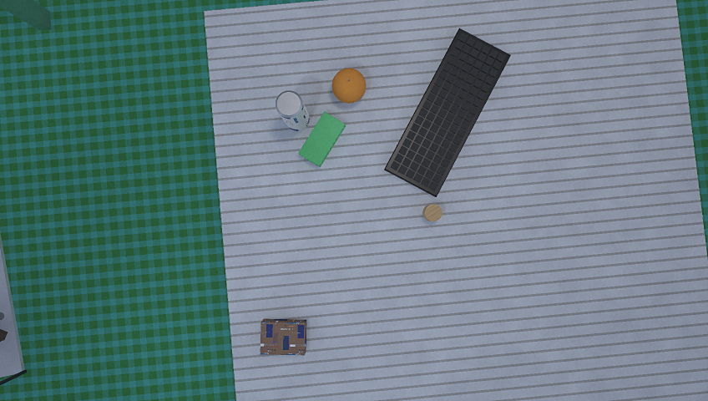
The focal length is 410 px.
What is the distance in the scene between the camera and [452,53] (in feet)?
2.998

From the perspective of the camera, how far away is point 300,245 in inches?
36.01

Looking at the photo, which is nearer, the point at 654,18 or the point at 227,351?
the point at 654,18

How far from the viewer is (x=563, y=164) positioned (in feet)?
3.031

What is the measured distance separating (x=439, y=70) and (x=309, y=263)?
20.28 inches

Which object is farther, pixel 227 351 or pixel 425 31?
pixel 227 351

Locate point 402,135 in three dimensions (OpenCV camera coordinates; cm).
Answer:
(10.6, -14.3, 91.6)

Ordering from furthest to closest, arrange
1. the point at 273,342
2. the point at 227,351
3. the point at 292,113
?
1. the point at 227,351
2. the point at 273,342
3. the point at 292,113

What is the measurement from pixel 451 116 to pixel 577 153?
0.297 m

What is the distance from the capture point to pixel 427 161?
0.905m

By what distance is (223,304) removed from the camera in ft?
5.695

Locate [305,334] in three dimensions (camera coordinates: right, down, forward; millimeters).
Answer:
(-104, 291, 898)

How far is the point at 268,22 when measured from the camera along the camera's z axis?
0.931 meters

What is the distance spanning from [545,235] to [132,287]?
161.1 centimetres

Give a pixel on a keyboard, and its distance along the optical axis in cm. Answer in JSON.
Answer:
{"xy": [447, 112], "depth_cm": 91.2}

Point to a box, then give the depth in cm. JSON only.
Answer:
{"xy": [321, 139], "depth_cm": 89.8}

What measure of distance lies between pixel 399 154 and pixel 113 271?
56.80 inches

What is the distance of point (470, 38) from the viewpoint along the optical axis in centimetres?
91.5

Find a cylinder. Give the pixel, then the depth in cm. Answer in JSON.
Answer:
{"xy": [432, 212], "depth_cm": 88.9}

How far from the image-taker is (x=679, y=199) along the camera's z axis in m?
0.922
